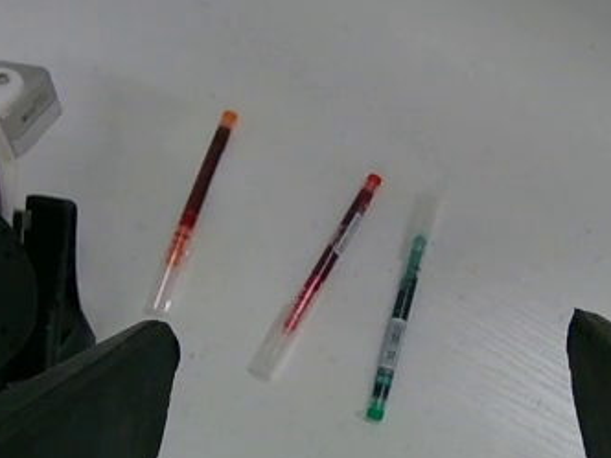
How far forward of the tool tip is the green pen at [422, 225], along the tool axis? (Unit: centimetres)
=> around 21.6 centimetres
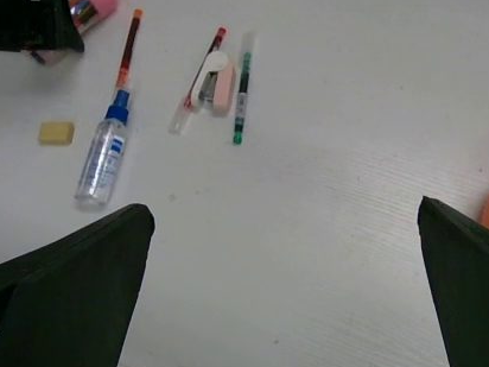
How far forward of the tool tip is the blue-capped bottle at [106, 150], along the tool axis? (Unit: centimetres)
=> around 23.7 centimetres
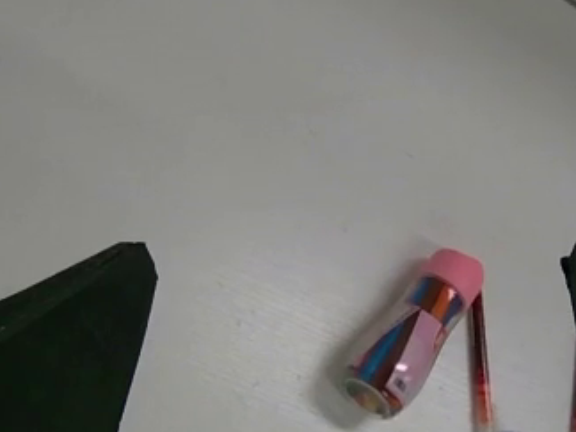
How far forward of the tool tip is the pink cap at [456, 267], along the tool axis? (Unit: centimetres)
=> around 17.7 centimetres
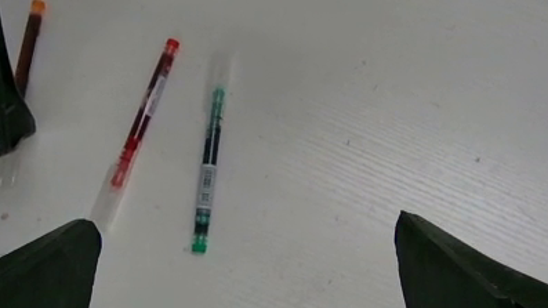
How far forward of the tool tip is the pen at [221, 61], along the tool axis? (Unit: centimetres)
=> around 22.1 centimetres
